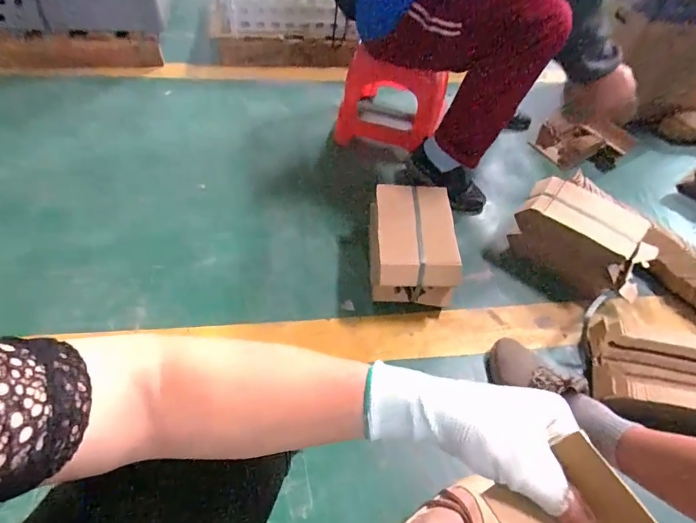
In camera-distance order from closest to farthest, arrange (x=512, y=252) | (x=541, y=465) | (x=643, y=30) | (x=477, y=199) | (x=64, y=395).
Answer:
(x=64, y=395) < (x=541, y=465) < (x=512, y=252) < (x=477, y=199) < (x=643, y=30)

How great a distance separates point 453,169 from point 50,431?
1.02 metres

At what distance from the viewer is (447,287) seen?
0.82 meters

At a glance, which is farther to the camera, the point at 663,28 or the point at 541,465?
the point at 663,28

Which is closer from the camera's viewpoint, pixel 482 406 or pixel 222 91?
pixel 482 406

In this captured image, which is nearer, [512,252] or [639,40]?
[512,252]

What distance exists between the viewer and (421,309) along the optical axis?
2.941ft

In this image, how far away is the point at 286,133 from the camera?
50.79 inches

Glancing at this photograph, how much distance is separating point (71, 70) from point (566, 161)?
66.57 inches

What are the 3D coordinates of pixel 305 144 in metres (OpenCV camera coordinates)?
(-0.136, -0.376, 1.320)

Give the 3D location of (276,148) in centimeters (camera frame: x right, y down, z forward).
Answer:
(-22.9, -36.1, 131.4)

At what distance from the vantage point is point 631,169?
126.6cm

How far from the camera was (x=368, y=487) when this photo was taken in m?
0.65

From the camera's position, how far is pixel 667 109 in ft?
4.48

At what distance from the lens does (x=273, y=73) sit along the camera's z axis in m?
1.50

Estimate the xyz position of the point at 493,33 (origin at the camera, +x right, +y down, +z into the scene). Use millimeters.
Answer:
(300, -470, 849)

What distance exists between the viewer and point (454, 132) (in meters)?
1.01

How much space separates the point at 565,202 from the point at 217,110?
118.4 cm

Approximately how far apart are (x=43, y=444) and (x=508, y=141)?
4.549 feet

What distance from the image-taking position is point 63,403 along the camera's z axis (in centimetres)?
21.2

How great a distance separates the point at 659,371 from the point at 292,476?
70.1 cm

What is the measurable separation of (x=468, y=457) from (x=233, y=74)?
1.55 metres

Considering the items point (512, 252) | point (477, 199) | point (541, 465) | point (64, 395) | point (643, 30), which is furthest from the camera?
point (643, 30)
